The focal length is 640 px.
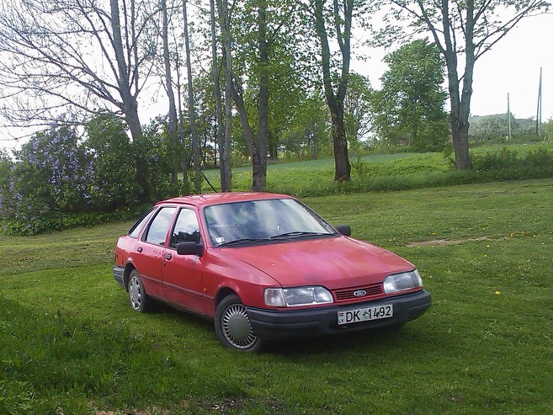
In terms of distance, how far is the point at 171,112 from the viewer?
92.1ft

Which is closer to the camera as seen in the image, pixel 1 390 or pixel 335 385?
pixel 1 390

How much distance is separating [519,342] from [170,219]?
409 cm

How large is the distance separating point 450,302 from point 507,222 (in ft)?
25.0

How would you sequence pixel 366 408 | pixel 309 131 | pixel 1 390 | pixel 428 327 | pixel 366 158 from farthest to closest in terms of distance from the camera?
pixel 309 131, pixel 366 158, pixel 428 327, pixel 366 408, pixel 1 390

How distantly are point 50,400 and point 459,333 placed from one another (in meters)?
4.11

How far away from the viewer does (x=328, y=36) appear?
1151 inches

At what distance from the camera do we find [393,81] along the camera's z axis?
2766 inches

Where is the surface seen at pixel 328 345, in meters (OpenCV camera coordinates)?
(0.49, 1.31, 6.04)

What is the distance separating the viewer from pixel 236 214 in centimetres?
700

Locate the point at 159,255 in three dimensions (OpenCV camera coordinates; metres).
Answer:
(-1.37, 0.56, 7.46)

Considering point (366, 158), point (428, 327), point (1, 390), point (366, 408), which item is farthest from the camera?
point (366, 158)

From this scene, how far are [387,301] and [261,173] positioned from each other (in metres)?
22.5

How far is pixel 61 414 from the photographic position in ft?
11.8

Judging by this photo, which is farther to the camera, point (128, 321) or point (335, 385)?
point (128, 321)

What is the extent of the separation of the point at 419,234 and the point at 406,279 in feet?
26.1

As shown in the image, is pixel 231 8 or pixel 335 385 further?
pixel 231 8

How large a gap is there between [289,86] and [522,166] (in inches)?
434

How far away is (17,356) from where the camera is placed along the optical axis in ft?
14.3

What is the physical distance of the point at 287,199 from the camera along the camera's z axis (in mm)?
7570

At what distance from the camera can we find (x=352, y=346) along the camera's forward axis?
5984 mm

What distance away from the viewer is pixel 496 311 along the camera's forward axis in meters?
7.18

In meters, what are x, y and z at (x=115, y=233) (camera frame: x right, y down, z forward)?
(-5.14, 0.83, 20.42)
